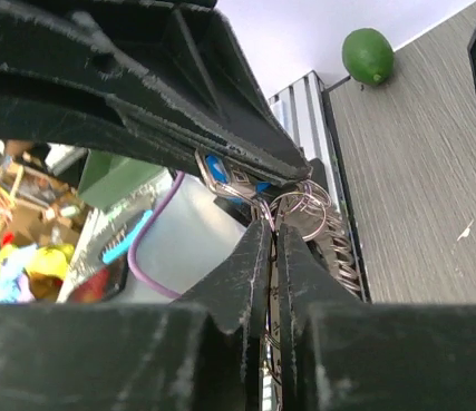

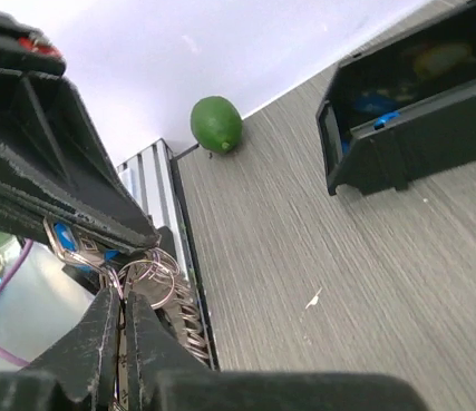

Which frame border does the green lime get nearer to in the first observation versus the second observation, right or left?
Right
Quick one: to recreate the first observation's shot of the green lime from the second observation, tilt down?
Yes
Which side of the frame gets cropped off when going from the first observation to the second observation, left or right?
Left
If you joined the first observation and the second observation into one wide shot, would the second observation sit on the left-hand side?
No
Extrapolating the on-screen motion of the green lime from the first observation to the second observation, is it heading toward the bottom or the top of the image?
The bottom
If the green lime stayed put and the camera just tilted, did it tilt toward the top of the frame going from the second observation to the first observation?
No
